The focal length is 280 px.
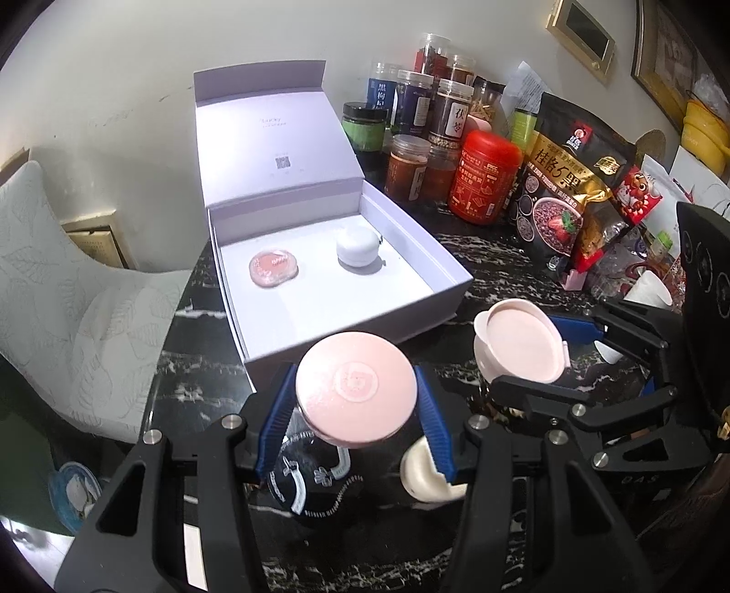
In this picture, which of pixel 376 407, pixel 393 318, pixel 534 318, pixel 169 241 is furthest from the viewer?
pixel 169 241

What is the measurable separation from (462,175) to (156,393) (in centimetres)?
51.9

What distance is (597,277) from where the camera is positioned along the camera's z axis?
0.354 meters

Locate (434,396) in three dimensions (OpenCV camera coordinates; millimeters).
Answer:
(28, 38, 94)

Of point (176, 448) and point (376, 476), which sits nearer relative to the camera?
point (176, 448)

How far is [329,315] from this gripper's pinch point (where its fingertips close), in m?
0.157

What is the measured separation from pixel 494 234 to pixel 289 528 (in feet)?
1.666

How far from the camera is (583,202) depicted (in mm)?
296

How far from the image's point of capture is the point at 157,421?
0.181m

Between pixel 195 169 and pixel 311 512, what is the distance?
673 mm

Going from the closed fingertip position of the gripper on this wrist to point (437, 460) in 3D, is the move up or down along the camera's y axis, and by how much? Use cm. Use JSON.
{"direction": "down", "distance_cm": 1.9}

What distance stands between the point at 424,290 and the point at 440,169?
243 mm

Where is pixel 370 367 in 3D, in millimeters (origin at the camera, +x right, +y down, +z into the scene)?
(6, 31, 113)

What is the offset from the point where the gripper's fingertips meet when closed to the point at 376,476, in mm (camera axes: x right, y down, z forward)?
(16, 108, 52)

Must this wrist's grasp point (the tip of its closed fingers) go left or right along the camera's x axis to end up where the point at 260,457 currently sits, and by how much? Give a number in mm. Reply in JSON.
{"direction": "left", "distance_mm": 27}

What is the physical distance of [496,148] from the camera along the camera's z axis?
14.19 inches

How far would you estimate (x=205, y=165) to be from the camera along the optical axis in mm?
309

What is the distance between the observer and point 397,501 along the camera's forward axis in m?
0.169

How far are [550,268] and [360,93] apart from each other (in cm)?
47.7

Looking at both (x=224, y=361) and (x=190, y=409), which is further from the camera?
(x=224, y=361)

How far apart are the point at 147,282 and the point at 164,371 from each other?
60.3 centimetres

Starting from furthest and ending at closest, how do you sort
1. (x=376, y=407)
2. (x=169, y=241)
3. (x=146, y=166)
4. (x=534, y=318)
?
(x=169, y=241), (x=146, y=166), (x=534, y=318), (x=376, y=407)

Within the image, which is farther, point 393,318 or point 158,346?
point 158,346

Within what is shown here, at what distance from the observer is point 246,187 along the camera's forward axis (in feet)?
1.056

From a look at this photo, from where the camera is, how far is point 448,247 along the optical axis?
40.1cm

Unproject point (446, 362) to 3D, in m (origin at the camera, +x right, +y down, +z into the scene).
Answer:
(0.090, 0.070, 0.263)

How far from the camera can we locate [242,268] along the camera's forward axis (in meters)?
0.315
